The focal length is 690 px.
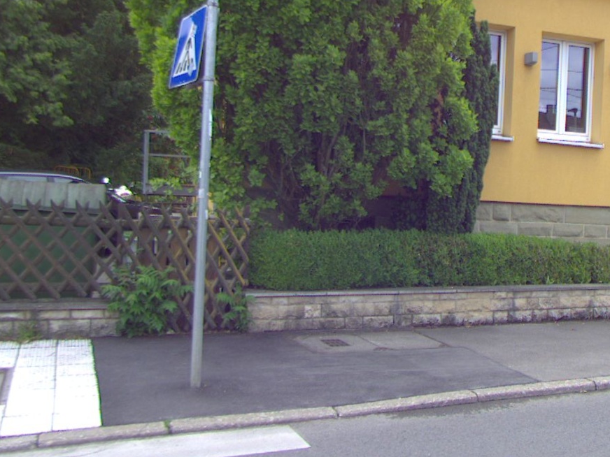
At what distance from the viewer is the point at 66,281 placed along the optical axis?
7.04 meters

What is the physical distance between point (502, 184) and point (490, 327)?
2906 mm

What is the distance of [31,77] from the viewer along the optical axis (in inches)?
793

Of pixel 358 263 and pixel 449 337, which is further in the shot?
pixel 358 263

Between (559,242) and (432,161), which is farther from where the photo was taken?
(559,242)

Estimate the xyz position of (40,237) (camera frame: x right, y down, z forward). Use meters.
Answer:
(-2.57, 0.09, 7.22)

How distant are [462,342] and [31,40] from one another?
58.4 ft

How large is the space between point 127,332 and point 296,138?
258 centimetres

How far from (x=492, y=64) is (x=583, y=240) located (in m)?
2.87

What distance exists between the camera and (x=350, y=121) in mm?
8187

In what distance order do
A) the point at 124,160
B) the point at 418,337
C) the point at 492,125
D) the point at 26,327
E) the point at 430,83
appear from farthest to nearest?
1. the point at 124,160
2. the point at 492,125
3. the point at 430,83
4. the point at 418,337
5. the point at 26,327

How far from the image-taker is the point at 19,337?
6.69 meters

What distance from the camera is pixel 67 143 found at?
75.7ft

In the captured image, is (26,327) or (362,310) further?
(362,310)

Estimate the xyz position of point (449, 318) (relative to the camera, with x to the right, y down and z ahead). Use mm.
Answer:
(1788, 1077, 8337)

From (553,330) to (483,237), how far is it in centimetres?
151

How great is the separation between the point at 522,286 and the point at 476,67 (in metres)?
2.79

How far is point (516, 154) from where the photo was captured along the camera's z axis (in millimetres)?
10138

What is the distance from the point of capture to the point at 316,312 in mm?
7759

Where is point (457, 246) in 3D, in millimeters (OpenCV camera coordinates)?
(1981, 227, 8762)

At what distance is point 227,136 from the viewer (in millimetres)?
8413

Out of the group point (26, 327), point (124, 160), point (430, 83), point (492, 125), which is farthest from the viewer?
point (124, 160)

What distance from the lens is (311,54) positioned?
6.96 m
